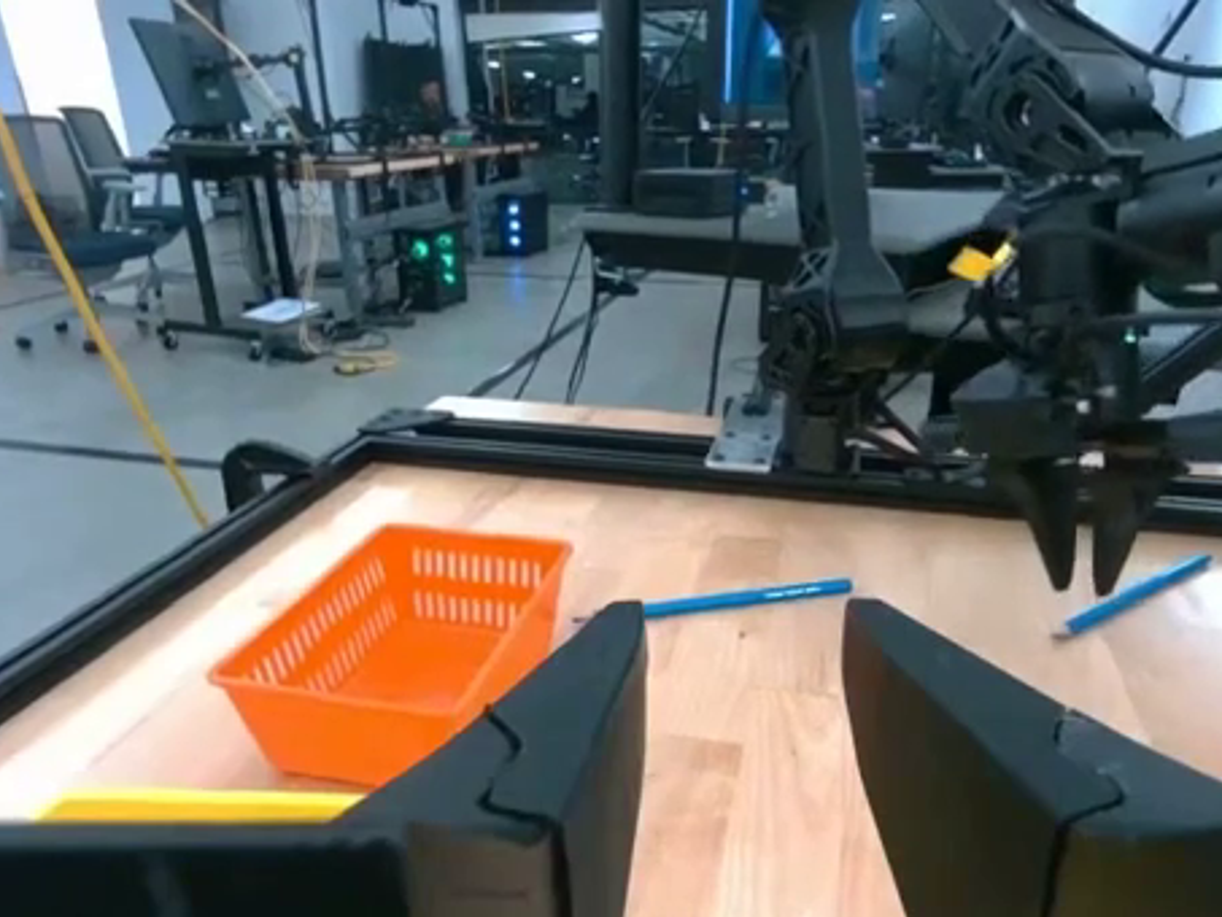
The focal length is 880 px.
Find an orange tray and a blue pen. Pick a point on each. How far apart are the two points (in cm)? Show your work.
Orange tray: pixel (416, 632), depth ~ 48.4 cm
Blue pen: pixel (1155, 583), depth ~ 53.8 cm
Difference across the image ~ 44.2 cm
Depth difference = 53.8 - 48.4 = 5.4 cm
Total distance = sqrt(difference across the image**2 + depth difference**2) = sqrt(44.2**2 + 5.4**2) = 44.5 cm
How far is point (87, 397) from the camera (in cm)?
355.2
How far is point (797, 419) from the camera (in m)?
0.658
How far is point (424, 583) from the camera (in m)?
0.487
